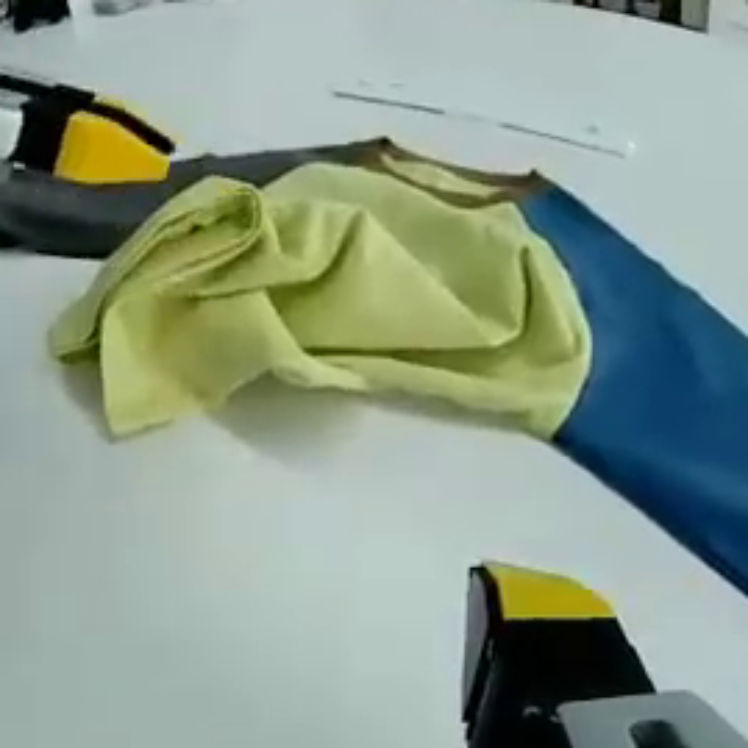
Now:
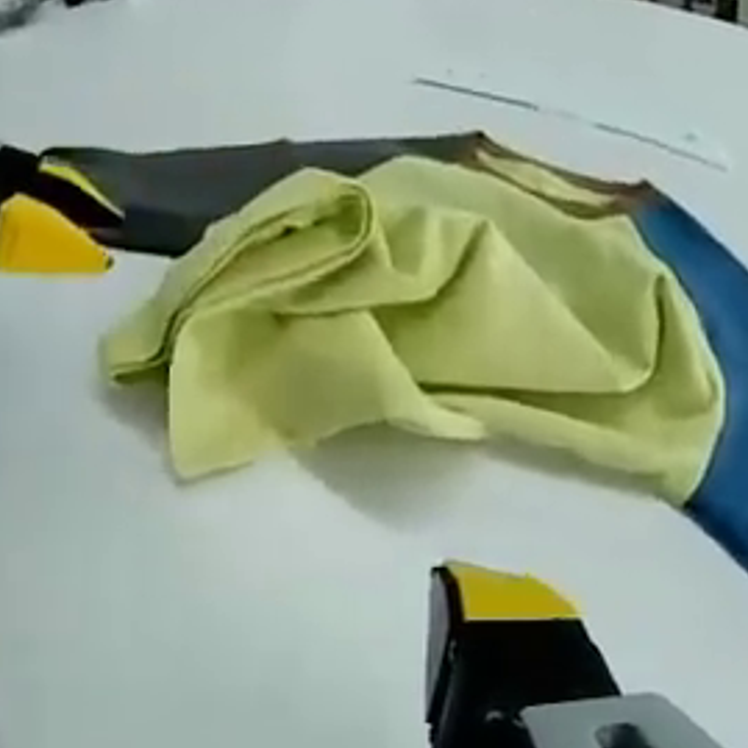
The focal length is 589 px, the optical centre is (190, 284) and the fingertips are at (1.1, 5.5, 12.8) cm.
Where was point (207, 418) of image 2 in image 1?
[134, 386]
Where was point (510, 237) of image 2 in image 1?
[386, 224]
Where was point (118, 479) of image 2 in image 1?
[62, 440]
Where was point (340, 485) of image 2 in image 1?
[245, 434]
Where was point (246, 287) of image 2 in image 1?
[160, 276]
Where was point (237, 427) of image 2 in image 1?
[159, 391]
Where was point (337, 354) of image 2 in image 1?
[237, 326]
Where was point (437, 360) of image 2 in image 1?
[322, 328]
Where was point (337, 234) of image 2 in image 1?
[235, 229]
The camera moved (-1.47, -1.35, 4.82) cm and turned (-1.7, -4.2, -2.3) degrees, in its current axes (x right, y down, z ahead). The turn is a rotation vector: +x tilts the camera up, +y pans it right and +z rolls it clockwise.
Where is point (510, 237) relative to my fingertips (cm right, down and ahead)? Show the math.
Same point in image 1: (386, 224)
Lens distortion: too large to triangulate
Estimated depth ≈ 24.6 cm
Right of the camera ≈ 14.9 cm
Down from the camera ≈ -2.2 cm
Offset = (right, down, depth) - fingertips = (14.9, -2.2, 24.6) - (1.1, 5.5, 12.8) = (13.8, -7.7, 11.8) cm
Between the fingers? no
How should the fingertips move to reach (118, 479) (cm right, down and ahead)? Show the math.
Same point in image 1: (62, 440)
Lens distortion: small
Without the rotation = (62, 440) rotated by (1.7, 4.2, 2.3) degrees = (102, 415)
Parallax in y = 415 - 479 = -64 px
Pixels from centre = 415 - 284 = 131 px
Depth = (focal length * move down - pixels from centre * move ahead) / parallax = (589 * (-1.35) - 131 * 4.82) / (-64) = (-795.15 - 631.42) / (-64) = -1426.57 / (-64) = 22.3 cm
Right of the camera ≈ -2.9 cm
Down from the camera ≈ 7.7 cm
Offset = (right, down, depth) - fingertips = (-2.9, 7.7, 22.3) - (1.1, 5.5, 12.8) = (-4.0, 2.2, 9.5) cm
Between the fingers? no
